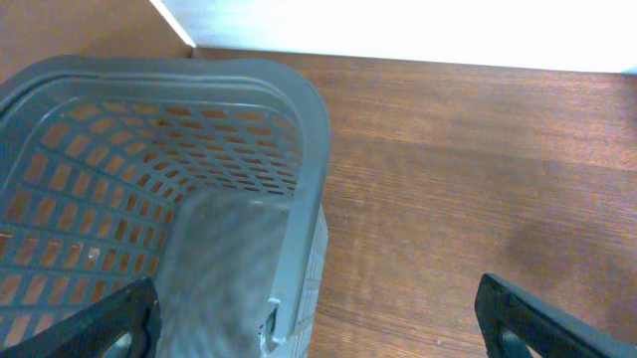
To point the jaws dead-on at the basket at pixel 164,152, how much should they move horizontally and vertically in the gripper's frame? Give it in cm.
left by 19, then down by 7
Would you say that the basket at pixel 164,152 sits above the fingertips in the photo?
yes
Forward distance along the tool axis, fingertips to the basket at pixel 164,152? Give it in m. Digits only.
0.30
